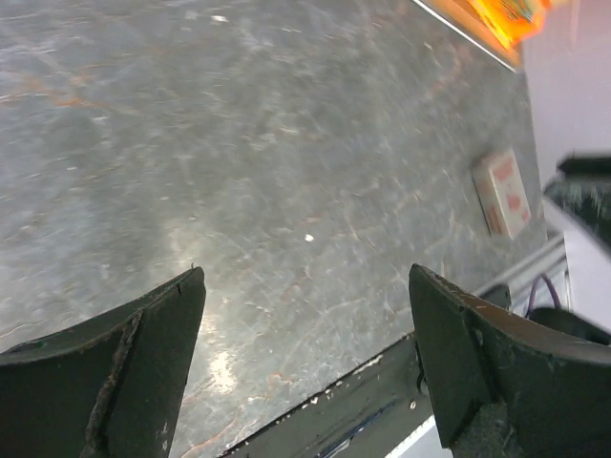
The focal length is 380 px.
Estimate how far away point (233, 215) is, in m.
0.32
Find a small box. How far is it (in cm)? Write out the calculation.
Location: (503, 194)
Edges: (489, 154), (514, 236)
Size in pixels = √((514 − 489)² + (236 − 154)²) = 86 px
True size ≈ 11.8 cm
Distance from the camera = focal length × true size / size in pixels = 380 × 11.8 / 86 = 52.1 cm
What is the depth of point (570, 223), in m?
0.64
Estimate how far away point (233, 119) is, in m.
0.32
